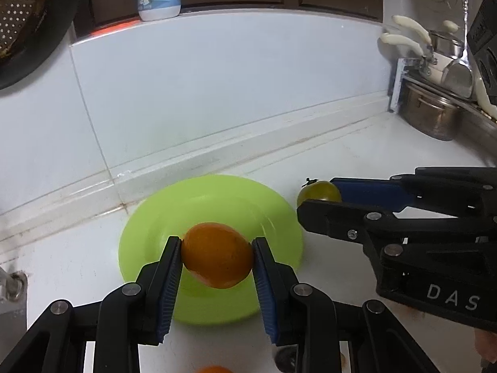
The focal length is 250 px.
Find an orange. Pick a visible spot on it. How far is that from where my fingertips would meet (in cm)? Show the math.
Where the fingertips would meet: pixel (216, 245), depth ~ 13.1 cm
Orange: pixel (216, 253), depth ~ 10.1 cm
Forward = object depth - fingertip depth = 10.1 - 13.1 = -3.0 cm
Right of the fingertips ~ 0.0 cm
Down from the fingertips ~ -0.4 cm
Distance = sqrt(forward**2 + right**2 + down**2) = sqrt((-3.0)**2 + 0.0**2 + (-0.4)**2) = 3.0 cm
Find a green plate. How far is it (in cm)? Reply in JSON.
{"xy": [238, 202], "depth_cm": 33.1}
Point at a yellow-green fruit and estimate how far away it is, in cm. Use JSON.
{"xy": [320, 190], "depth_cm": 12.9}
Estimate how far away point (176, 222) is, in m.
0.32
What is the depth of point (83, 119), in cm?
27.8
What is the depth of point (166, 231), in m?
0.30
